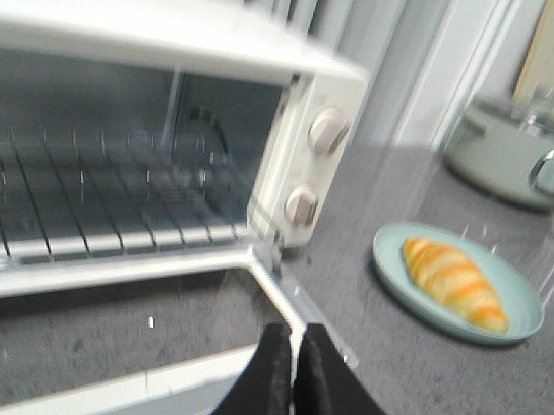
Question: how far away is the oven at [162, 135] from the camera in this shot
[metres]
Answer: ~0.574 m

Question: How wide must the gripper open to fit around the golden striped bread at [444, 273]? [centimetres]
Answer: ~5.8 cm

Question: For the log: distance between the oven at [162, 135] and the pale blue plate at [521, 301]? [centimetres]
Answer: ~46.3 cm

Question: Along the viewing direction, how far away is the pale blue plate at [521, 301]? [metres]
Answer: ~0.597 m

